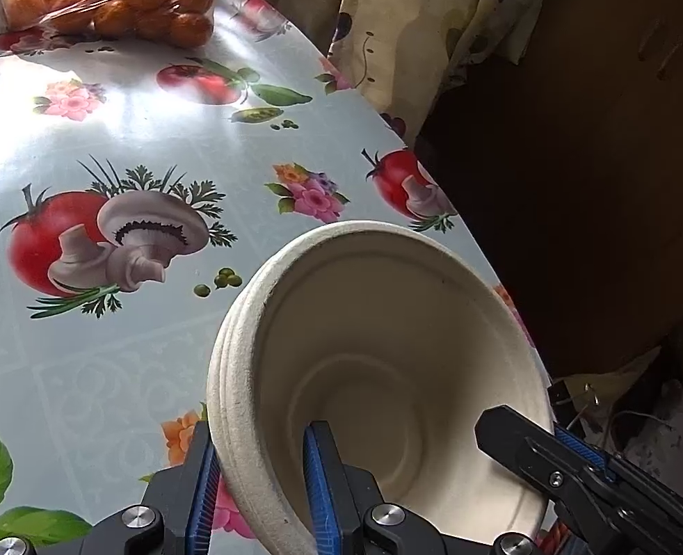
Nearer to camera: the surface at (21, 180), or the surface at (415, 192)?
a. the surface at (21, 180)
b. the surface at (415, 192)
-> a
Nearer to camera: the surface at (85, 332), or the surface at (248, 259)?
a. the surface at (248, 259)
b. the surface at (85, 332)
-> b
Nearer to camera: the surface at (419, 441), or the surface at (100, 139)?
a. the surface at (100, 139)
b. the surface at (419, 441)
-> b
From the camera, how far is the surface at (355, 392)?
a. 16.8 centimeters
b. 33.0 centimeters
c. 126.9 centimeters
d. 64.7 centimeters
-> a
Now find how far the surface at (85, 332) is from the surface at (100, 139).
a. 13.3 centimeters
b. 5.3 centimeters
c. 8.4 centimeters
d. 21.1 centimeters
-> a
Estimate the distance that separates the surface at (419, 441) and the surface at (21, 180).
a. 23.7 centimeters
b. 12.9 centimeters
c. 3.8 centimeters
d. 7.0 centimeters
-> a
